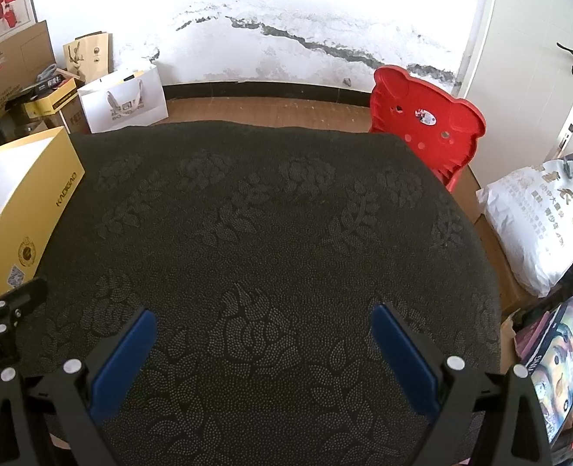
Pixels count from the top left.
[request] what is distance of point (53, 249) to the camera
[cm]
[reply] 28.2 cm
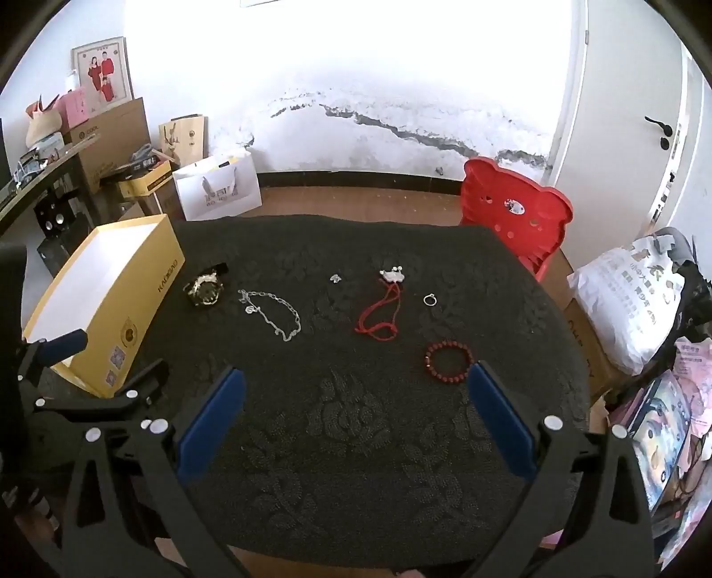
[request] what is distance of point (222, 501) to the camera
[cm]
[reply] 19.6 cm
